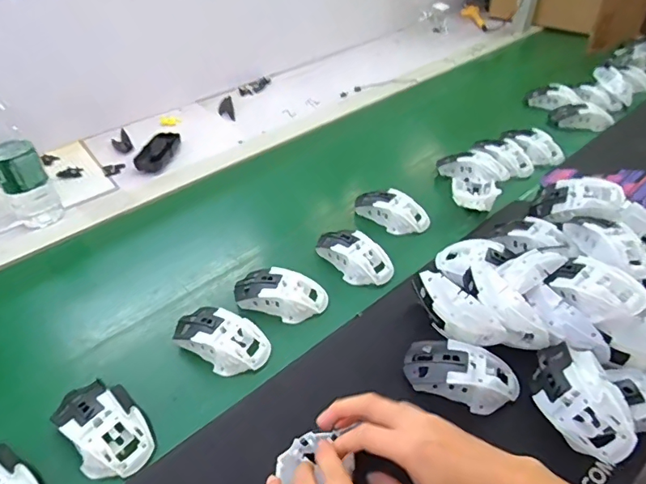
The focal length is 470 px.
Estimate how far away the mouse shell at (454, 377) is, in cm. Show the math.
Edge pixels: (406, 352), (518, 396)
True span ≈ 12.5 cm
Span in the image = √((518 - 406)² + (396 - 352)²) = 120 px
Depth = focal length × true span / span in the image = 470 × 12.5 / 120 = 49.0 cm
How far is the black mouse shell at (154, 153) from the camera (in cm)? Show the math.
Edge pixels: (176, 133), (140, 172)
True span ≈ 9.5 cm
Span in the image = √((176 - 140)² + (172 - 133)²) = 53 px
Depth = focal length × true span / span in the image = 470 × 9.5 / 53 = 84.2 cm
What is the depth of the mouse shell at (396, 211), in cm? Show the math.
Edge pixels: (363, 193), (426, 230)
True span ≈ 10.8 cm
Span in the image = √((426 - 363)² + (230 - 193)²) = 73 px
Depth = focal length × true span / span in the image = 470 × 10.8 / 73 = 69.5 cm
